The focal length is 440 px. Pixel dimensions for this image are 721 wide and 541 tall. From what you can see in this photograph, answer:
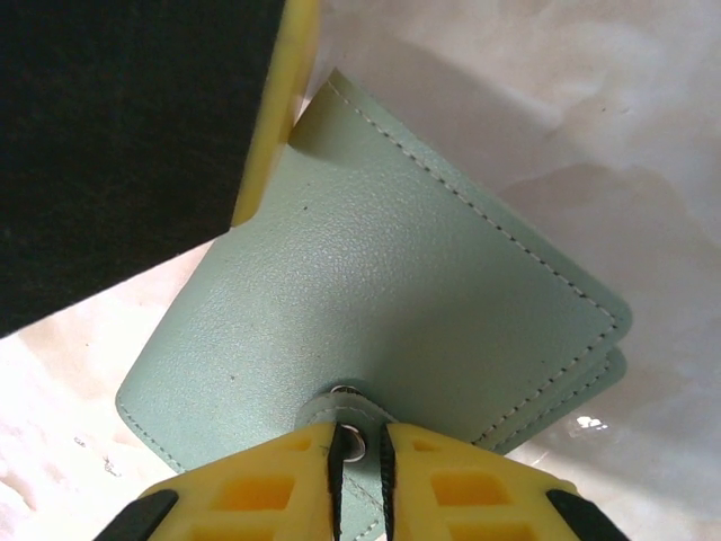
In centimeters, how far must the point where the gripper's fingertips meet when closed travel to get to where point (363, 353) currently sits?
1.9

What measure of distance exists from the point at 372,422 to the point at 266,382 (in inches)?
1.03

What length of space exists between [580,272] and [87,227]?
77mm

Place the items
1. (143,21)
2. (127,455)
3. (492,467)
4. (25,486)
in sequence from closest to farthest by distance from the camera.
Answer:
(143,21), (492,467), (127,455), (25,486)

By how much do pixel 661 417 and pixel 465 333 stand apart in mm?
44

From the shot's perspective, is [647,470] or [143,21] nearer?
[143,21]

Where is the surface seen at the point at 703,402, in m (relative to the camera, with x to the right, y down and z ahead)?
(0.067, 0.025, 0.085)

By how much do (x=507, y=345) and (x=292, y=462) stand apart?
0.148 ft

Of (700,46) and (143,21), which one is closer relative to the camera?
(143,21)

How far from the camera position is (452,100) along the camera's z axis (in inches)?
3.43

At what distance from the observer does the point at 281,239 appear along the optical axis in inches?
3.60

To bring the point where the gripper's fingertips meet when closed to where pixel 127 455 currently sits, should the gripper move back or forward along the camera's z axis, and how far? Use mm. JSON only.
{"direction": "forward", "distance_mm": 56}

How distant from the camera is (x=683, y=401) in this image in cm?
8.7

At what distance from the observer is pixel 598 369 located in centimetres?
8.6

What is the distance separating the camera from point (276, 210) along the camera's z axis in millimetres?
90

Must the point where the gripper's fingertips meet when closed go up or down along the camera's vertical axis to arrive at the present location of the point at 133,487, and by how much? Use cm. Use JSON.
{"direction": "down", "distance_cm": 3.9}

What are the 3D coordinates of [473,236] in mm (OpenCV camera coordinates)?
(21, -7, 82)

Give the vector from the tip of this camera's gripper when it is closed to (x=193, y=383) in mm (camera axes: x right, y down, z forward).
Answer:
(-42, -9, 15)

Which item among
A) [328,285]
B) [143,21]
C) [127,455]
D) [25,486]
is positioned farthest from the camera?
[25,486]

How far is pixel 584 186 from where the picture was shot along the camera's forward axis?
3.27 inches

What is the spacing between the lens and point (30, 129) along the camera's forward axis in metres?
0.041

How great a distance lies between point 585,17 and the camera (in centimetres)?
7.6

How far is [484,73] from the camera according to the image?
0.084 meters

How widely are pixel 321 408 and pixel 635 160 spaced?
78mm

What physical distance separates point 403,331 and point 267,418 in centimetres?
4.1

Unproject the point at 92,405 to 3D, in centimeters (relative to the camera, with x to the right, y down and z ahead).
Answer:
(-9.1, 4.4, 14.9)
